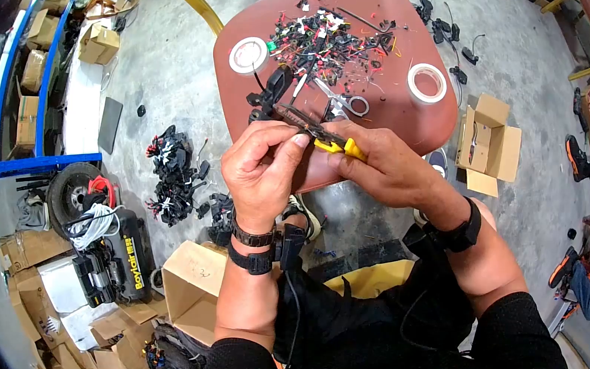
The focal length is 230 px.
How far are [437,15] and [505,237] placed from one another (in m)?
0.96

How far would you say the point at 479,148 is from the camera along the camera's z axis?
63.3cm

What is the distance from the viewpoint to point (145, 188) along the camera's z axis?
1.05m

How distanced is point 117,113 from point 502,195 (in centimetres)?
201.5

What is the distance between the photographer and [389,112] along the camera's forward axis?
302mm

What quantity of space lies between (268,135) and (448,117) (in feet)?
0.90

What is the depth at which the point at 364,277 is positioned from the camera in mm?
550

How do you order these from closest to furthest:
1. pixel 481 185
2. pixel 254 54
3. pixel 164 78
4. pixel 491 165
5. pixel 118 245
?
pixel 254 54
pixel 481 185
pixel 491 165
pixel 118 245
pixel 164 78

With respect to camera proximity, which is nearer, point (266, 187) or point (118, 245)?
point (266, 187)

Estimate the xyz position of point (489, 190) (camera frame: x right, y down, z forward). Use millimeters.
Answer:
(618, 26, 532)

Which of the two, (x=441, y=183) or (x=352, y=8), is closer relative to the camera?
(x=441, y=183)

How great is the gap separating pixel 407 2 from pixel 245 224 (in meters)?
0.44

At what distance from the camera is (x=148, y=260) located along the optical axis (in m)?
1.06

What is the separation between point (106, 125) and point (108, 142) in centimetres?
12.0

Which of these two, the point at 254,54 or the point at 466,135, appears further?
the point at 466,135

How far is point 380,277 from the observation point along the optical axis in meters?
0.52

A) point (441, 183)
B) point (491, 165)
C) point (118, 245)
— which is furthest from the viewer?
point (118, 245)

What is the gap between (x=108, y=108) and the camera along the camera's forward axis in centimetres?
106.3

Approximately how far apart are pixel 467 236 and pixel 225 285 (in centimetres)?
32.4

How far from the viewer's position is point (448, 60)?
0.62 m

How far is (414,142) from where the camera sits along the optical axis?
0.975 feet

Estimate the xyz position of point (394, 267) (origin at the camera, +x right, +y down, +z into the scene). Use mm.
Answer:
(251, 214, 518)

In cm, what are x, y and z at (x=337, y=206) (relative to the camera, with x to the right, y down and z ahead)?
(15.0, 7.9, 80.3)
